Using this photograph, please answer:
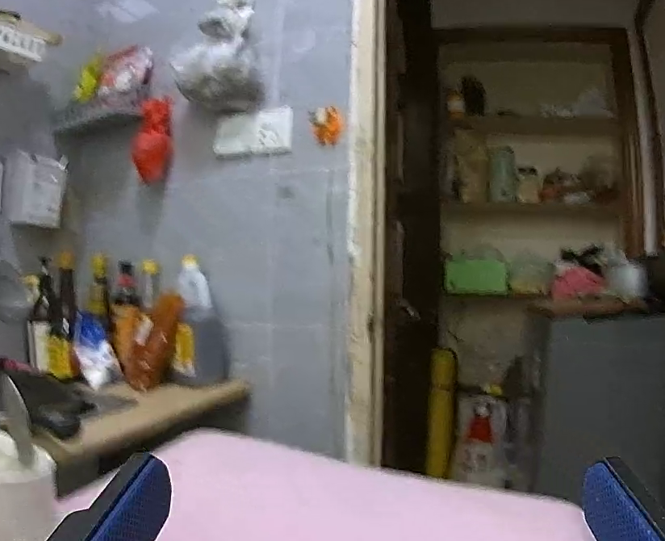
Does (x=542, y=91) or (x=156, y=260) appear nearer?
(x=156, y=260)

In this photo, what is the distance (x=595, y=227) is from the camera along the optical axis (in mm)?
1912

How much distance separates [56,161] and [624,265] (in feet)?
5.227

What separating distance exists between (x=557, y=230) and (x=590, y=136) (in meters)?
0.457

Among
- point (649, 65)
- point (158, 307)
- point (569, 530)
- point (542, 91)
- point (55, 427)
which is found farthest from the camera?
point (542, 91)

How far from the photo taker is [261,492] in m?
0.455

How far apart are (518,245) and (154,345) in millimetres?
1632

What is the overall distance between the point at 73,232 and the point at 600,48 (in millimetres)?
2141

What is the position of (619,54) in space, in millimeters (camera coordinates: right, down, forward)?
(1207, -968, 1743)

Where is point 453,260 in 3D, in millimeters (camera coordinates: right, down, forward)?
(489, -44, 1987)

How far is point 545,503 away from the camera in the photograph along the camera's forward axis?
42.5 centimetres

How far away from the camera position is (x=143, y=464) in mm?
95

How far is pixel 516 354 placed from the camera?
6.503 feet

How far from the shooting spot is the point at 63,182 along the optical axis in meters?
1.037

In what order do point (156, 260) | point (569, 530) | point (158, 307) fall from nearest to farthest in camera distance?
point (569, 530), point (158, 307), point (156, 260)

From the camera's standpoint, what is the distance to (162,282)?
105.5 cm

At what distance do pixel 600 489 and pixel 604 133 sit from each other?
7.271ft

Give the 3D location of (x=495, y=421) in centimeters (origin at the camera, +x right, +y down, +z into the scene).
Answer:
(60.2, 55.5, 170.8)

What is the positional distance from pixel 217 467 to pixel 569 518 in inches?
14.65

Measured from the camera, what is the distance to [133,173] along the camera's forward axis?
3.589 ft

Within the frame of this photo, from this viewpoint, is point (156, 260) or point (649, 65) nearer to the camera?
point (156, 260)

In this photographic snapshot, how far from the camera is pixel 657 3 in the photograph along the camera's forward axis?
1337 millimetres

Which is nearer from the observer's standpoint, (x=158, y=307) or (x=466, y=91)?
(x=158, y=307)
